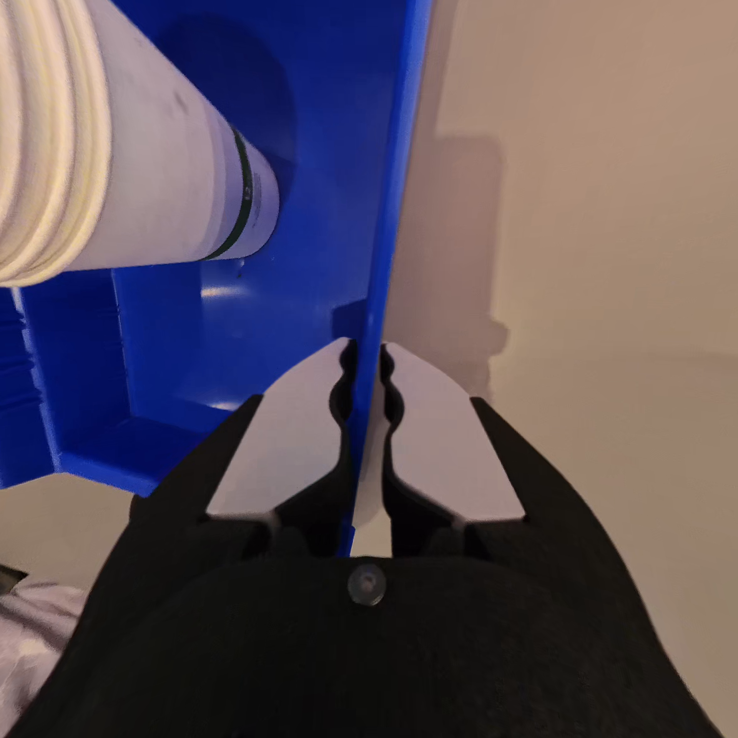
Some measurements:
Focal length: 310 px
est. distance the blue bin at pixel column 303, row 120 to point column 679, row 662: 0.421 m
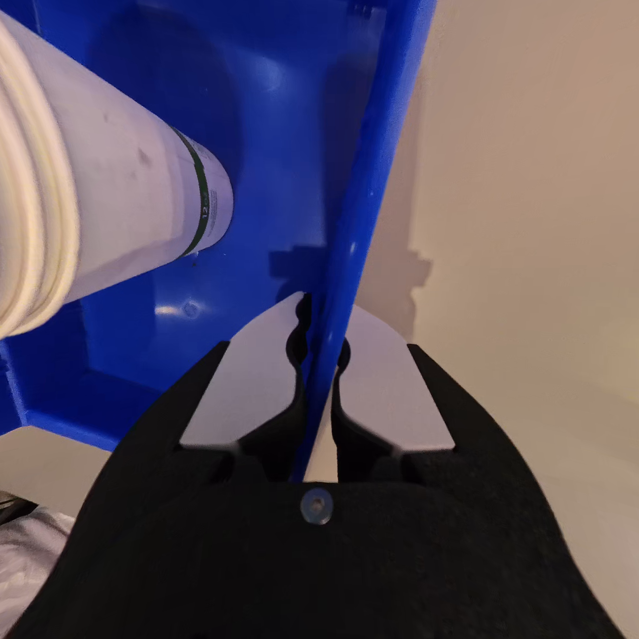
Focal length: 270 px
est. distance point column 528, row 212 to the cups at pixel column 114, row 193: 0.182 m
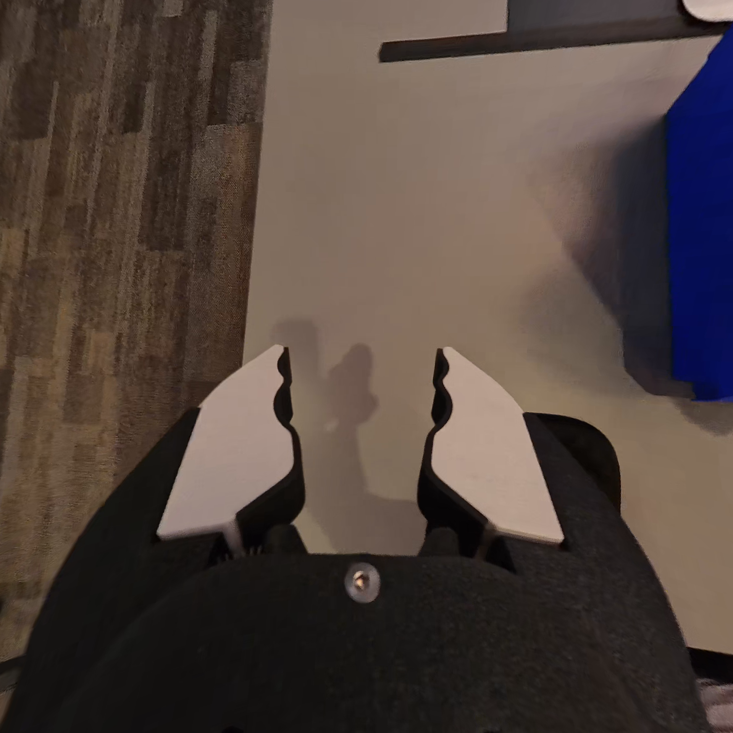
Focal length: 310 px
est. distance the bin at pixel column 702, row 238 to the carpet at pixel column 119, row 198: 1.713 m
